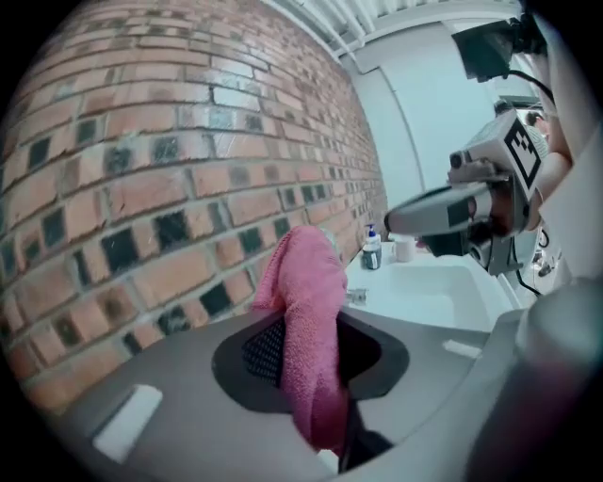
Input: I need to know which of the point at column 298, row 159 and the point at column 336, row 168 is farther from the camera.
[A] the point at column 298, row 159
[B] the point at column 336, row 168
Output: B
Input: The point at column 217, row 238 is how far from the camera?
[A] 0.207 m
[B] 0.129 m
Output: A
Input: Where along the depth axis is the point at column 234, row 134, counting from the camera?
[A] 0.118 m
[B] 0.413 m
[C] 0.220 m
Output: C
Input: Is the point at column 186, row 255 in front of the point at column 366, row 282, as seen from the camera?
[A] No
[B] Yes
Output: B
